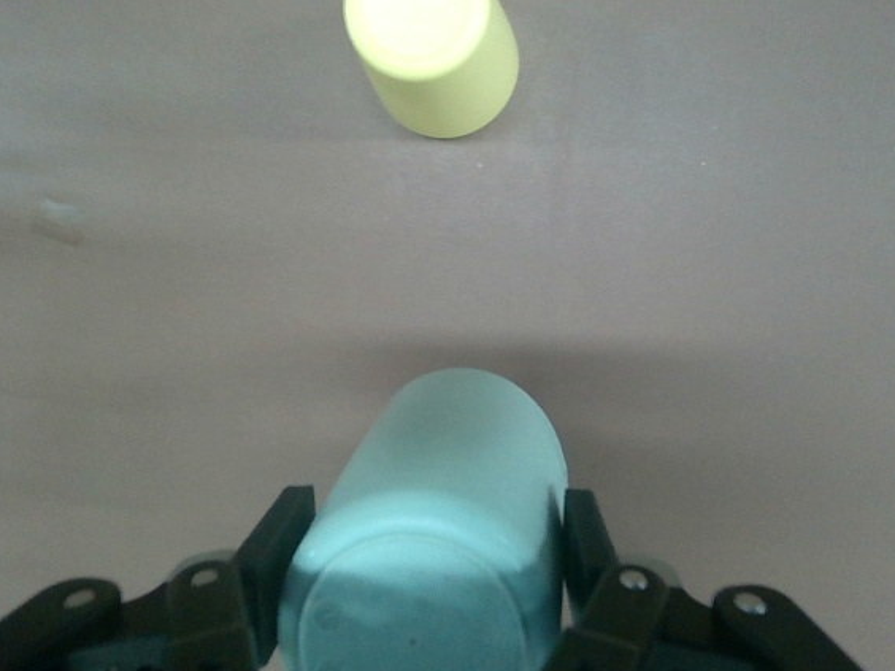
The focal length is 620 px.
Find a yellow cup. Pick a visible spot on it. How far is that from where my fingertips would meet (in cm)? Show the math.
Where the fingertips would meet: at (442, 517), depth ≈ 16.4 cm
Yellow cup: at (427, 26), depth ≈ 23.3 cm
Ahead = object depth - fingertip depth = 23.3 - 16.4 = 6.9 cm
Right of the fingertips ≈ -1.0 cm
Down from the fingertips ≈ -16.2 cm
Straight-line distance = √(ahead² + right² + down²) = √(6.9² + (-1.0)² + (-16.2)²) = 17.6 cm
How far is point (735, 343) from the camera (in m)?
0.315
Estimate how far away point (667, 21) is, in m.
0.303
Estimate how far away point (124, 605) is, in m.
0.111
